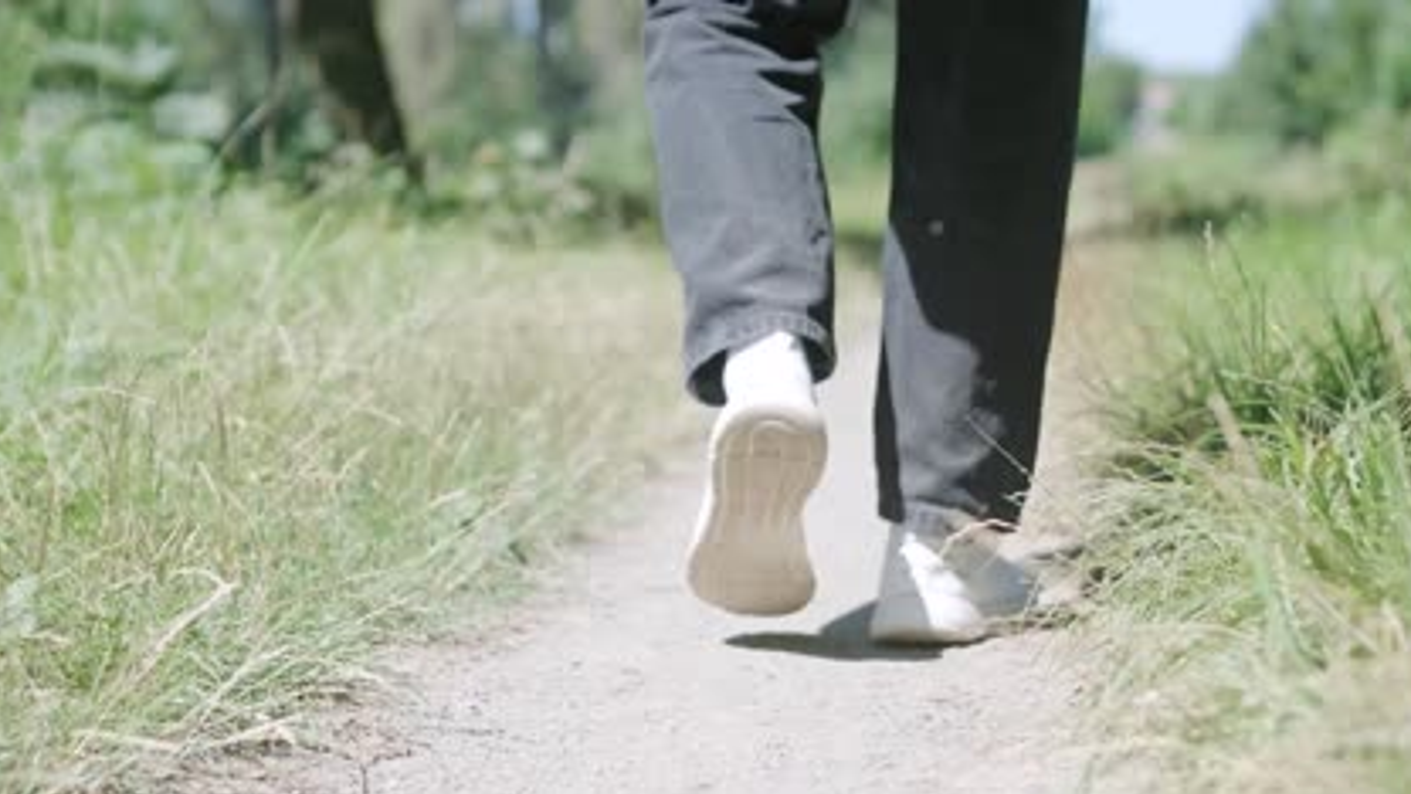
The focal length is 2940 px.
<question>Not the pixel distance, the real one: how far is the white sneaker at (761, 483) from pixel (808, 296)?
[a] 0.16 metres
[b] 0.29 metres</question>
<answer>[a]</answer>
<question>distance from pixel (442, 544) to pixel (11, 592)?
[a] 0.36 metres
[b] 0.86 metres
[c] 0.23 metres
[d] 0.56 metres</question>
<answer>[d]</answer>
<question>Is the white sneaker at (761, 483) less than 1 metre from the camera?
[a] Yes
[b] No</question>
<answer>[b]</answer>
